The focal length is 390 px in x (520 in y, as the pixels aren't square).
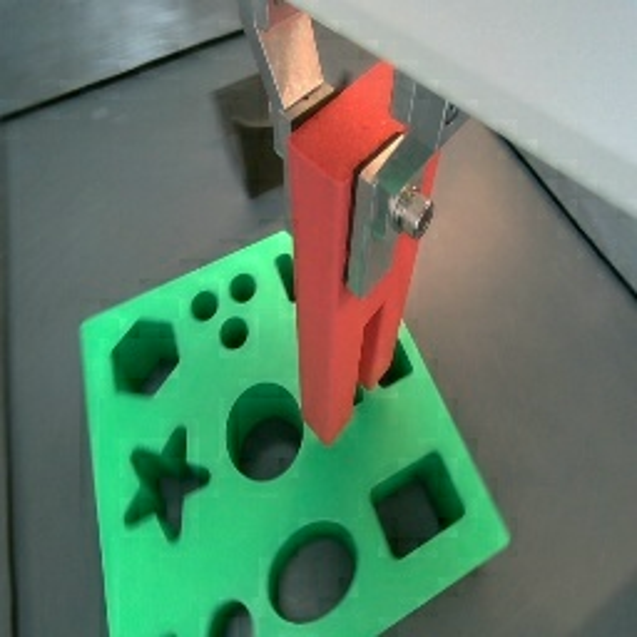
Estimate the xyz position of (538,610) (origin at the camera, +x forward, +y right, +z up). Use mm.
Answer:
(259, 153, -146)

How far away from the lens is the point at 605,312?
351 millimetres

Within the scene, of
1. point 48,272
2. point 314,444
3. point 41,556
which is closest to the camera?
point 314,444

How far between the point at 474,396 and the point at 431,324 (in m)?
0.059

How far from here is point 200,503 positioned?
0.803ft

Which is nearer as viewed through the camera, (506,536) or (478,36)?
(478,36)

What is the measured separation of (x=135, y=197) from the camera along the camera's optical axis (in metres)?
0.422

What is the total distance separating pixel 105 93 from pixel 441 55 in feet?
1.799

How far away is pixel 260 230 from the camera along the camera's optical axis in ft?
1.311

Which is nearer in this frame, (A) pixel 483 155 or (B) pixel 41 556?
(B) pixel 41 556

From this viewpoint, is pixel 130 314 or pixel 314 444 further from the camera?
pixel 130 314

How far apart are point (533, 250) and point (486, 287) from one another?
0.064 metres

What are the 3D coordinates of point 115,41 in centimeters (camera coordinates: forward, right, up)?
(54.2, -27.4, 29.5)

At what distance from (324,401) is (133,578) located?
0.144m

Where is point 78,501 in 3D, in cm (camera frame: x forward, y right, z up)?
(29.4, -17.7, -10.3)

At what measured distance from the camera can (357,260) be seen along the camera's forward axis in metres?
0.128

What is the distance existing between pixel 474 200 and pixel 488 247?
0.048 metres

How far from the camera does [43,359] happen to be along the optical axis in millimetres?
344

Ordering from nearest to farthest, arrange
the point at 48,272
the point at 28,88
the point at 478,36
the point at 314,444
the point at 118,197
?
1. the point at 478,36
2. the point at 314,444
3. the point at 48,272
4. the point at 118,197
5. the point at 28,88

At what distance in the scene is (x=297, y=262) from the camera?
149mm

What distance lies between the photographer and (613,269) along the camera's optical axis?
368 mm

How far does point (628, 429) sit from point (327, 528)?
0.821ft

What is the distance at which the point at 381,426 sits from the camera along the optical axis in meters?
0.262
